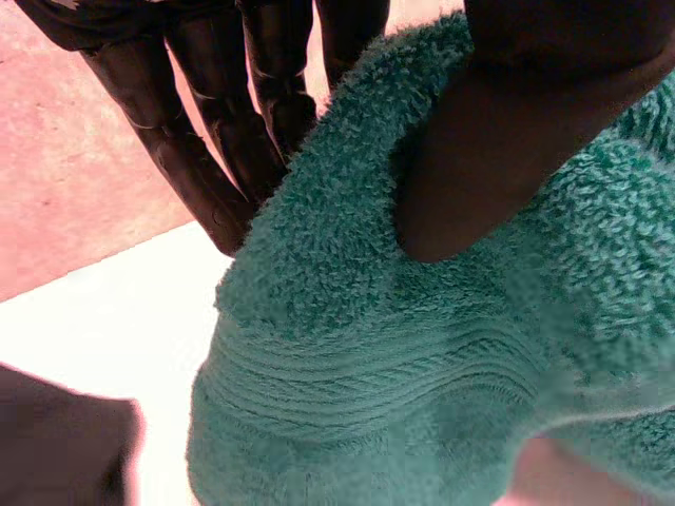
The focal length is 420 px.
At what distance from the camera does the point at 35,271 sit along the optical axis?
55.2 cm

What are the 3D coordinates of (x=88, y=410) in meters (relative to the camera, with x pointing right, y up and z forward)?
(-0.160, -0.099, 0.262)

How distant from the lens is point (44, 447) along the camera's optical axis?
23.8 cm

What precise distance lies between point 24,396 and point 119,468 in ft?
0.238

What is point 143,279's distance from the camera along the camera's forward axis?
0.511m

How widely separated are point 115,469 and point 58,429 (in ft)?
0.137

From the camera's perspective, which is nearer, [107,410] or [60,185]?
[107,410]

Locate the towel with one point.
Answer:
[400, 349]

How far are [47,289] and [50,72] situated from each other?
0.896 ft

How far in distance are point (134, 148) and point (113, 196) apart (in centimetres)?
7.4

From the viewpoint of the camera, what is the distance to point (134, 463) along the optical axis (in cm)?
27.3

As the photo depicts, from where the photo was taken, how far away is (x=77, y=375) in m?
0.383

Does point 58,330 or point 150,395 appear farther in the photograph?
point 58,330

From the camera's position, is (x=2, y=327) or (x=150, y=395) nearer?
(x=150, y=395)

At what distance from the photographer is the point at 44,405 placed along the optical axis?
0.829 feet

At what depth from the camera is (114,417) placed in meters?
0.268

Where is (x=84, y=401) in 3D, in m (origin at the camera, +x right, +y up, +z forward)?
(-0.164, -0.094, 0.266)

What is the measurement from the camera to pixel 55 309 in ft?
1.634
